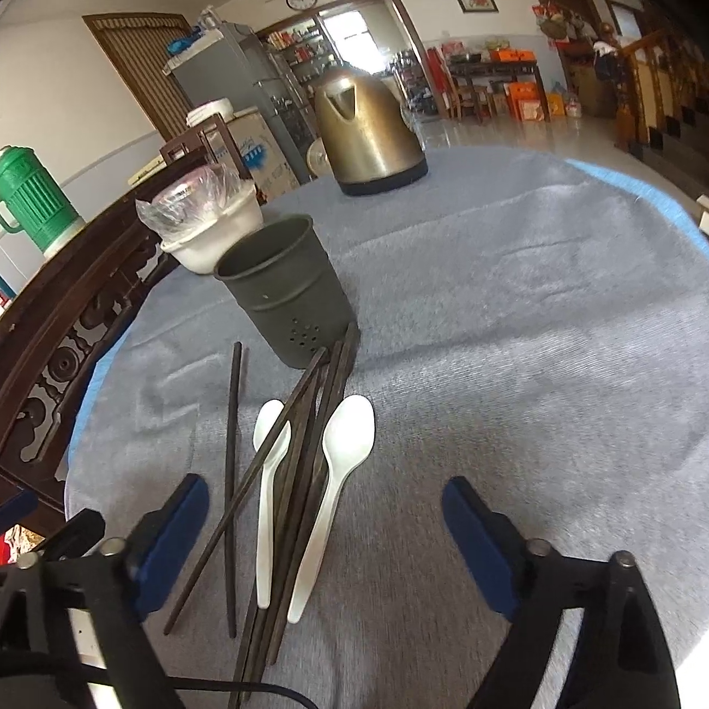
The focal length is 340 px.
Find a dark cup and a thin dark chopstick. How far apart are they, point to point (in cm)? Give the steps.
Dark cup: pixel (279, 274), depth ≈ 20.7 cm
Thin dark chopstick: pixel (310, 372), depth ≈ 25.2 cm
Offset across the image ≈ 6.5 cm
Depth offset = 25.2 - 20.7 = 4.5 cm
Total distance = √(offset across the image² + depth offset²) = √(6.5² + 4.5²) = 7.9 cm
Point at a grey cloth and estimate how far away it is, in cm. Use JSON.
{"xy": [555, 348], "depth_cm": 19.0}
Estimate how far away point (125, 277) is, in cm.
56.3
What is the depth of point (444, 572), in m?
0.14
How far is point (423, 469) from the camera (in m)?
0.19
